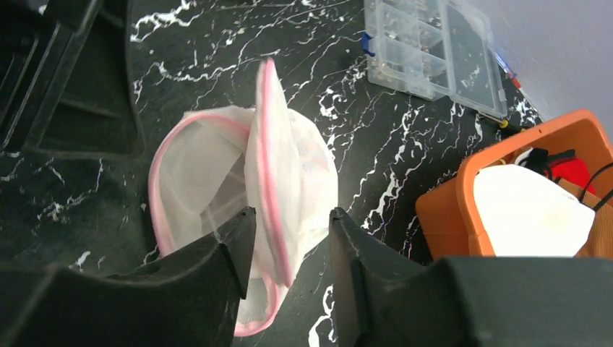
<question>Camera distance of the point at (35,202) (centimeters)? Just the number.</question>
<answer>24.0</answer>
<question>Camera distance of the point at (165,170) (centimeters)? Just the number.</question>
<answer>25.4</answer>
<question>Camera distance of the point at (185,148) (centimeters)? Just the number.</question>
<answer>26.4</answer>
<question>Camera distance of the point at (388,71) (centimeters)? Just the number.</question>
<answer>41.9</answer>
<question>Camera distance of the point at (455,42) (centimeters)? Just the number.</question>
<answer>53.9</answer>
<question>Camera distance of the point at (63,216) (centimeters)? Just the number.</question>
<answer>24.6</answer>
